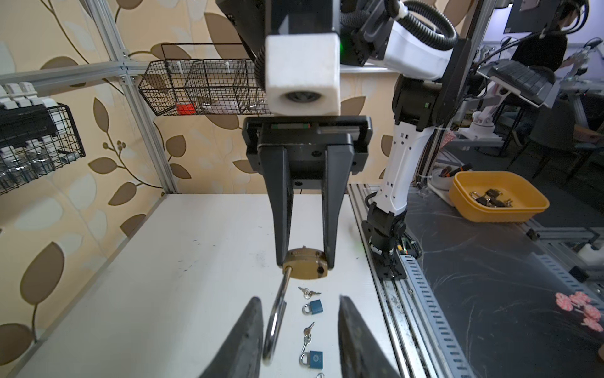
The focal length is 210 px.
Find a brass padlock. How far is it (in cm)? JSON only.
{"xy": [307, 260], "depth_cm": 13.8}
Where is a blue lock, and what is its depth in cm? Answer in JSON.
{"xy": [313, 307], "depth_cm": 46.8}
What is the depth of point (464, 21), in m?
0.58
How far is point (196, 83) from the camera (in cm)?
65.1
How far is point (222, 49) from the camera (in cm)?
62.1
